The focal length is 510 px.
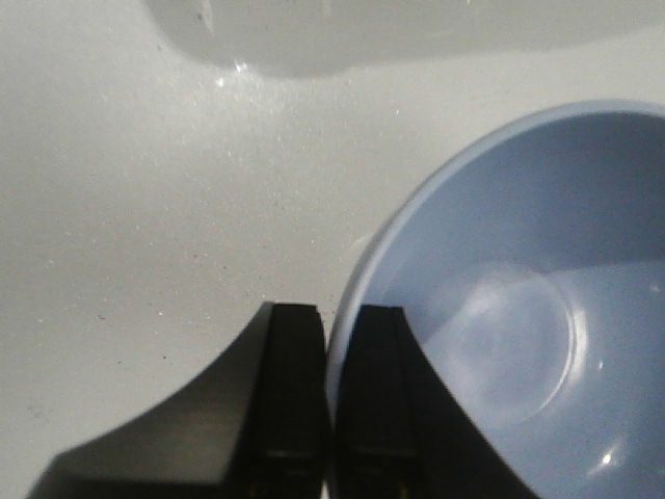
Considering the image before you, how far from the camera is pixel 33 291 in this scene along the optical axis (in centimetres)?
22.6

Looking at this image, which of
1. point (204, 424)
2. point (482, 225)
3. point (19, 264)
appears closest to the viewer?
point (204, 424)

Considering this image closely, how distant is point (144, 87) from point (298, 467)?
20.9 centimetres

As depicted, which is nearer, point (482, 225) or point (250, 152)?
point (482, 225)

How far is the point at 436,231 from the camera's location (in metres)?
0.15

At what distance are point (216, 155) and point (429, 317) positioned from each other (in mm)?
129

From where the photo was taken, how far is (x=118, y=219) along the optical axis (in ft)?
0.76

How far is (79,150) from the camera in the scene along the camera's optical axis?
233 millimetres

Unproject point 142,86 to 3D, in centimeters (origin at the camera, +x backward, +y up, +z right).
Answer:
(-23.7, 6.4, -8.8)

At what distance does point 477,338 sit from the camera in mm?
165

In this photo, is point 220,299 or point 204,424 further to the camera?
point 220,299

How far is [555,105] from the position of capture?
9.69 inches

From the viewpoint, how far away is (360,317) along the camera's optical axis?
11.0cm

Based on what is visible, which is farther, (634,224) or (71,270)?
(71,270)

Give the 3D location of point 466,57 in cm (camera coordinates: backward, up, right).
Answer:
(-24.5, 8.1, 6.4)

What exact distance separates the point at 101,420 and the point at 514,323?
0.579ft

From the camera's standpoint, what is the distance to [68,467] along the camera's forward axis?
0.06 metres

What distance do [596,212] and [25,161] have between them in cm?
23.3

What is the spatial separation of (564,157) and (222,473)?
0.12m

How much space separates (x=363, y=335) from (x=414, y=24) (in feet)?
0.62

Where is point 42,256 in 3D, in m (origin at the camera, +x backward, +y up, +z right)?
(-0.228, -0.013, -0.129)

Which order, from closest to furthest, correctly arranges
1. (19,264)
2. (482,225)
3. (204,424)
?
(204,424), (482,225), (19,264)

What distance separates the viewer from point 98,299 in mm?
227
